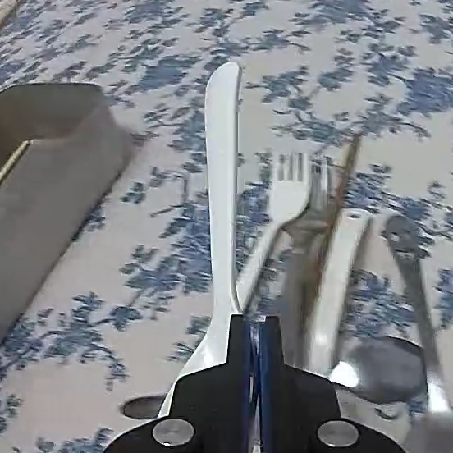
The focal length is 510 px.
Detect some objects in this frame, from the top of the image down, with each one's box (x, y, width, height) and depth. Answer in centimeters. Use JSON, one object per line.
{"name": "white plastic knife", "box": [158, 62, 83, 356], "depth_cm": 16.8}
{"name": "wooden chopstick", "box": [300, 134, 62, 184], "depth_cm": 24.7}
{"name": "white plastic fork", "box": [236, 152, 76, 157], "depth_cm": 30.5}
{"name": "metal fork", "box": [276, 158, 58, 210], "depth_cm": 23.8}
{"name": "metal spoon", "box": [329, 336, 97, 69], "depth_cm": 21.2}
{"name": "metal spoon", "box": [120, 392, 47, 28], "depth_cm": 21.7}

